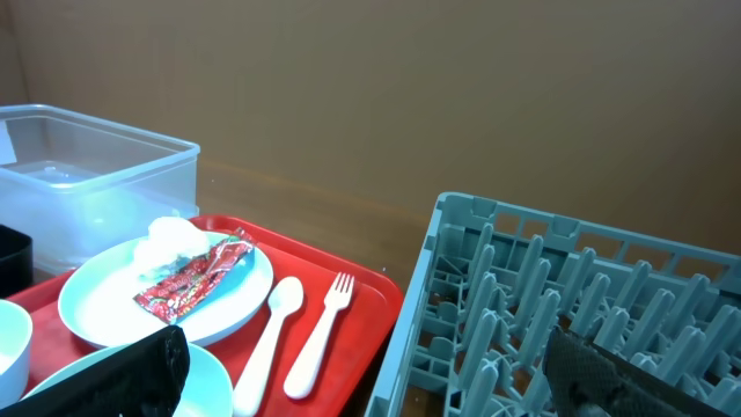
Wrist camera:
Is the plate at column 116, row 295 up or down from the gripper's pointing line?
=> down
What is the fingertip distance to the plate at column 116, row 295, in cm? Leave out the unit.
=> 36.4
